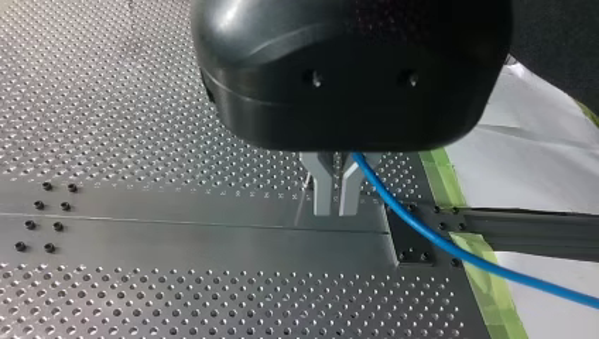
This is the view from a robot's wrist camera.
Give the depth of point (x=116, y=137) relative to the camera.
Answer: Roughly 62.1 cm from the viewpoint.
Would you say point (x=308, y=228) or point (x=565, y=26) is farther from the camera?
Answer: That's point (x=565, y=26).
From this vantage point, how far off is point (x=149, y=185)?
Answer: Estimated at 57.3 cm.
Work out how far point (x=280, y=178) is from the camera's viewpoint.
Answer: I'd say 62.3 cm.
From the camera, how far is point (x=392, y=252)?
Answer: It's about 57.0 cm away.
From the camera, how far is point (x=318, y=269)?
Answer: It's about 53.3 cm away.
